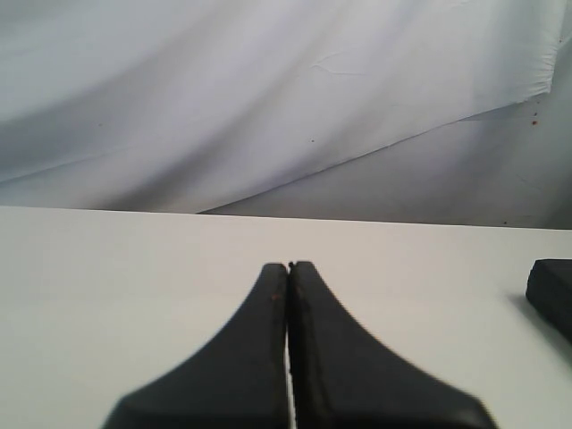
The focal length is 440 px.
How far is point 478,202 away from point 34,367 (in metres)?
0.93

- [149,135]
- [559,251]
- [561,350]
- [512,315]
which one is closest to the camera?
[561,350]

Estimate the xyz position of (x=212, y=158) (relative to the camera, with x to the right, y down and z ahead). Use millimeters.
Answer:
(-141, -70, 857)

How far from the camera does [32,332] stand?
0.43m

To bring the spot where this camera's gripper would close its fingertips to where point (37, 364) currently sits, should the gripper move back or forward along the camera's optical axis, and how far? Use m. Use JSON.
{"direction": "forward", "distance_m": 0.273}

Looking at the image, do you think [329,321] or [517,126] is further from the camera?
[517,126]

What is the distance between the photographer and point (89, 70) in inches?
28.96

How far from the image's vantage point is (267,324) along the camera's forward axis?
83mm

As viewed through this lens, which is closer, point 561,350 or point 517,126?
point 561,350

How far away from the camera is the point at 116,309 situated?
47.2 centimetres

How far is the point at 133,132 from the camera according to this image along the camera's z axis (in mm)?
793

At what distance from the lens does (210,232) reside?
65.7 centimetres

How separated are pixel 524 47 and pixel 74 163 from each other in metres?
0.89

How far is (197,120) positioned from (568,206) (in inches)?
34.34

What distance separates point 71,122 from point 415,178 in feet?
2.28

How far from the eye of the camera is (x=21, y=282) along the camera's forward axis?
0.50 meters

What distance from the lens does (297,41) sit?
2.612 feet

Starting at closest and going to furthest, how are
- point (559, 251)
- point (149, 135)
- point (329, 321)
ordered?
point (329, 321)
point (559, 251)
point (149, 135)

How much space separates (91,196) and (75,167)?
2.41 inches

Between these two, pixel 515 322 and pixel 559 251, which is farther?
pixel 559 251

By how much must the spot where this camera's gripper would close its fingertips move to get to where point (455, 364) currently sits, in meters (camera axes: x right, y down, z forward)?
(0.167, 0.135, 0.318)

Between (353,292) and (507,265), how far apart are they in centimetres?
25.9

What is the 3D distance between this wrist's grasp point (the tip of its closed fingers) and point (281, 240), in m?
0.53

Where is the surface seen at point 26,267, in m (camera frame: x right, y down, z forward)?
(-0.308, 0.087, 0.531)

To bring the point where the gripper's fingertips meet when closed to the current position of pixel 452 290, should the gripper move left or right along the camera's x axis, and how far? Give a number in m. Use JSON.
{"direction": "right", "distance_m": 0.214}

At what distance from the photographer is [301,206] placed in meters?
0.95

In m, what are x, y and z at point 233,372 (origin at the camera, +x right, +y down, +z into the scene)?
(-0.008, 0.026, 0.065)
